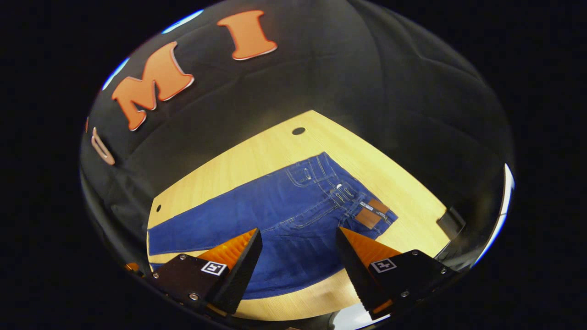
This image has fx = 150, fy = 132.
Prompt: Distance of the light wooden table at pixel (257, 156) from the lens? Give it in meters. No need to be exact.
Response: 0.52 m

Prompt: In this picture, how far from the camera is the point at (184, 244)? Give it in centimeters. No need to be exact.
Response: 30 cm

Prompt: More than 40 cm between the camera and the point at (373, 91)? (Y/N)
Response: Y

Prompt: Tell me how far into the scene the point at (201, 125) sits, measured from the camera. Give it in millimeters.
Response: 474 mm

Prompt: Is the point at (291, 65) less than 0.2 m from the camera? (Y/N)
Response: N

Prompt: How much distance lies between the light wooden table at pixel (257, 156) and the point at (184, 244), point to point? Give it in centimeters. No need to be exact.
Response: 44 cm

